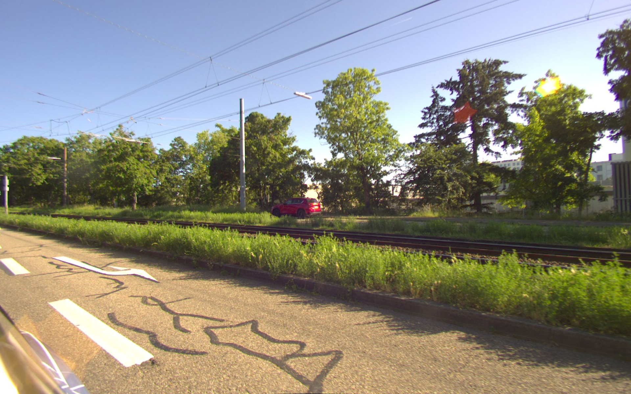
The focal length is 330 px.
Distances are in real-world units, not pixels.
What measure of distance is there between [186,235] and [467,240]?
8.33 meters

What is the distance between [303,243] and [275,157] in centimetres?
2721

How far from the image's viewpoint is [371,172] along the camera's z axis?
109 feet

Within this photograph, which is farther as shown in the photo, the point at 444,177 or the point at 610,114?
the point at 444,177

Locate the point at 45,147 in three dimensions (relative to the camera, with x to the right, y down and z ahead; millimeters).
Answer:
(-61186, -10789, 75555)

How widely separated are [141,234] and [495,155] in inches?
1378

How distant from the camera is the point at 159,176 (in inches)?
2174

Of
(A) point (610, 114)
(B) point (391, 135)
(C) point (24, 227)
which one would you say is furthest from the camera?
(B) point (391, 135)

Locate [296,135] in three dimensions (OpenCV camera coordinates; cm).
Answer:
(-175, -711, 3981)

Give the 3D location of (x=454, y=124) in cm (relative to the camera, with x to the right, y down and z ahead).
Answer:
(1490, -715, 3399)

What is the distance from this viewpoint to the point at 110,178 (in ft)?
141

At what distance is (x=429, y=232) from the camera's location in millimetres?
12016

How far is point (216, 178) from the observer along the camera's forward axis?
4152cm

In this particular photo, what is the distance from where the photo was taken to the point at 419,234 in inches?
472

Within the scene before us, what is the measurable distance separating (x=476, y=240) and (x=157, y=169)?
55545 millimetres

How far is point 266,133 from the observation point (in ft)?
126

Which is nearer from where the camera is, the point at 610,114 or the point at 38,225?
the point at 38,225

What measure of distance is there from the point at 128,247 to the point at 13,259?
2.54m

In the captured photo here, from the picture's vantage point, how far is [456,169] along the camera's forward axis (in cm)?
2690

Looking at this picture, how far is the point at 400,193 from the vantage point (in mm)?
28611

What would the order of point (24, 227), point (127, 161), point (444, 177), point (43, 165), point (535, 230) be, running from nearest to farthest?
1. point (535, 230)
2. point (24, 227)
3. point (444, 177)
4. point (127, 161)
5. point (43, 165)

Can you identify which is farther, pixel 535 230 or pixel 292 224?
pixel 292 224

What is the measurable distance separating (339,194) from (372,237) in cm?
2286
